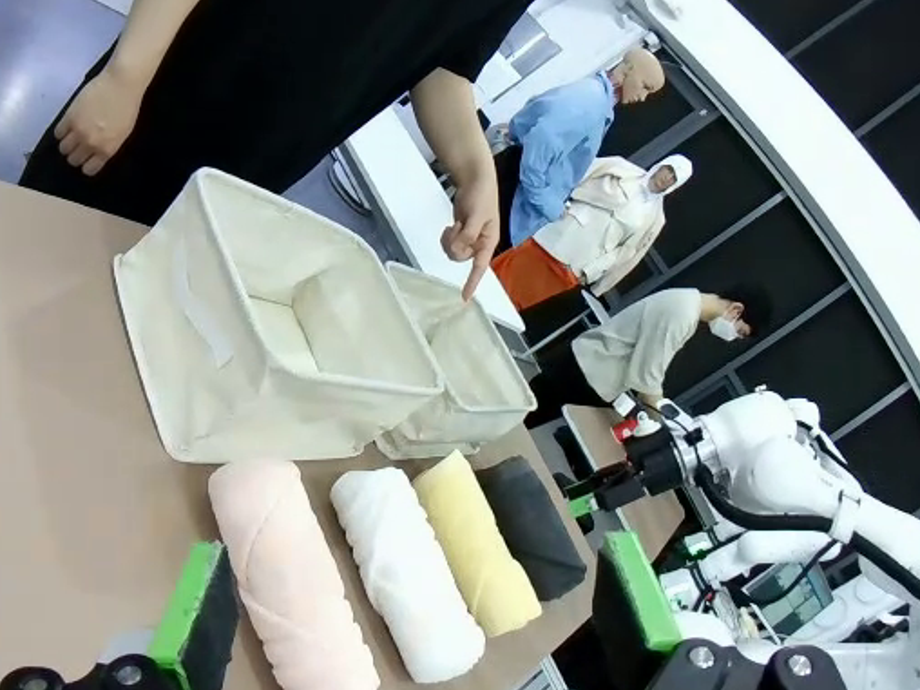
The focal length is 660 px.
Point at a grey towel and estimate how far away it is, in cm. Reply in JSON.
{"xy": [529, 520], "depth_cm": 87.4}
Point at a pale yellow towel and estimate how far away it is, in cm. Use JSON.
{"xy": [493, 584], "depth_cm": 69.7}
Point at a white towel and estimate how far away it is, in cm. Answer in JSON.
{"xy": [404, 571], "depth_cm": 57.9}
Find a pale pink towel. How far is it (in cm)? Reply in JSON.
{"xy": [296, 605], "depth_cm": 44.7}
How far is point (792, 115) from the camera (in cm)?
343.7
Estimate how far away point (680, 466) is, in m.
0.82
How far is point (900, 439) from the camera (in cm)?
335.8
